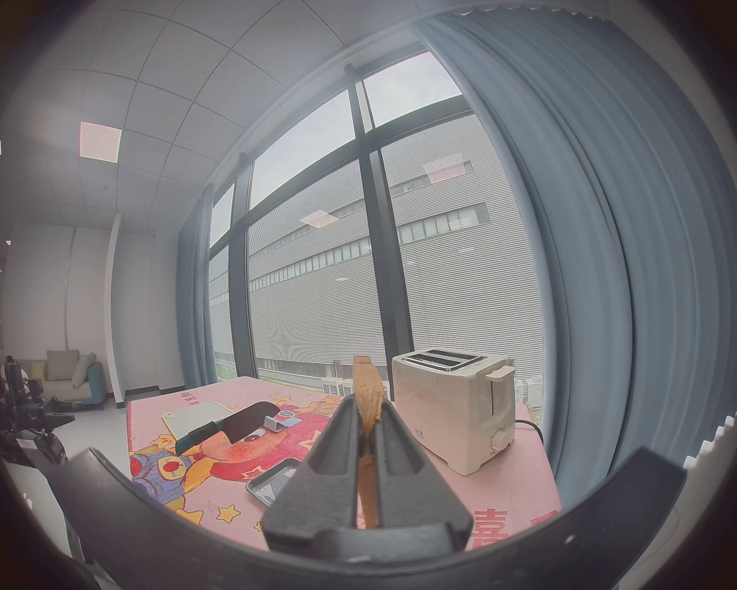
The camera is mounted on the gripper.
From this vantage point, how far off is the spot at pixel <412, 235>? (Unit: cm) 86.9 cm or so.
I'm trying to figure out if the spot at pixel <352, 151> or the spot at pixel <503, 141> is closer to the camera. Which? Pretty sure it's the spot at pixel <503, 141>.
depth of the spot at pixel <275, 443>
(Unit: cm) I'd estimate 34.0 cm.
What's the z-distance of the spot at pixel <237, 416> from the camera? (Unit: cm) 35.5 cm from the camera.
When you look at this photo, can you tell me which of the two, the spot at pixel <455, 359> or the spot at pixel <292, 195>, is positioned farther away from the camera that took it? The spot at pixel <292, 195> is deeper.
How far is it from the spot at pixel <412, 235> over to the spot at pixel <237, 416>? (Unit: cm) About 89.5 cm.
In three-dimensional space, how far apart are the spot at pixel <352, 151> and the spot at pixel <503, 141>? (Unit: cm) That's roughly 89.4 cm.
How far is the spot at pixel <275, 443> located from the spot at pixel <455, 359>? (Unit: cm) The distance is about 40.5 cm.
